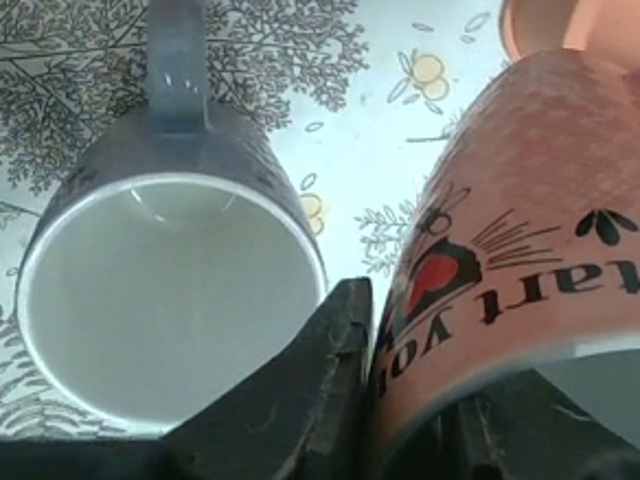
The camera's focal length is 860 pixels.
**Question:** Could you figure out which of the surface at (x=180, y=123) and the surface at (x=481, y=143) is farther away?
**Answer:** the surface at (x=180, y=123)

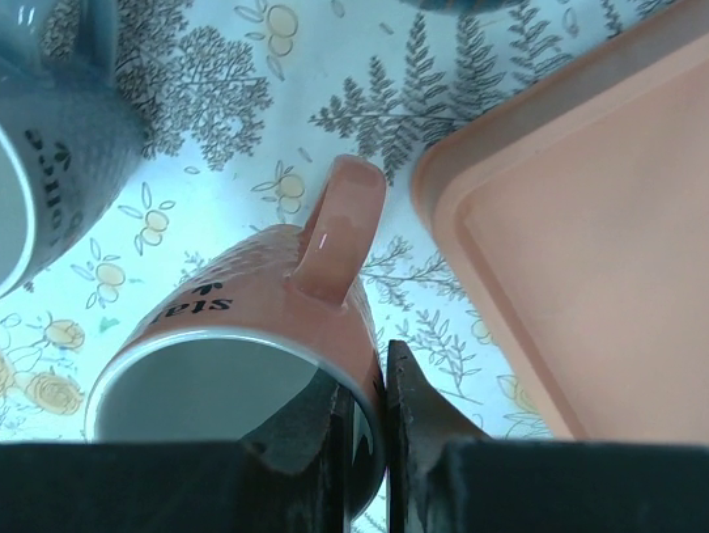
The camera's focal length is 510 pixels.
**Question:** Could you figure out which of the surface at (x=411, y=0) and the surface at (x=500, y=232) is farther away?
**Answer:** the surface at (x=500, y=232)

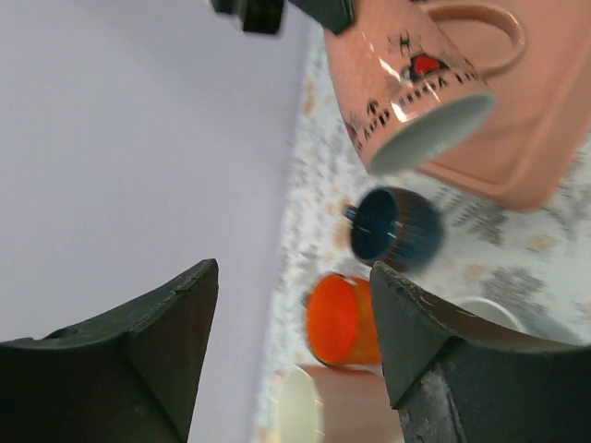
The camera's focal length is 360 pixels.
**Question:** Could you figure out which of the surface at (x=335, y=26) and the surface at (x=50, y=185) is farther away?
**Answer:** the surface at (x=50, y=185)

